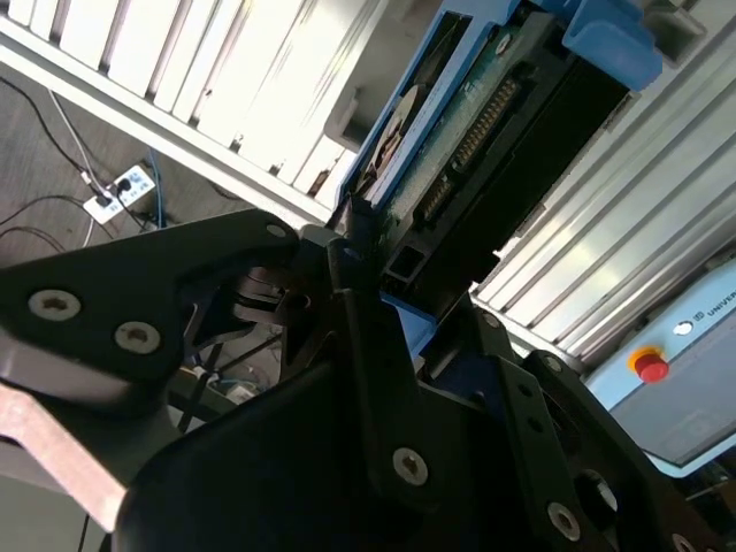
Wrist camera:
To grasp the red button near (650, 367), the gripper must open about 2.8 centimetres.
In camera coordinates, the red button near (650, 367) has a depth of 45.8 centimetres.
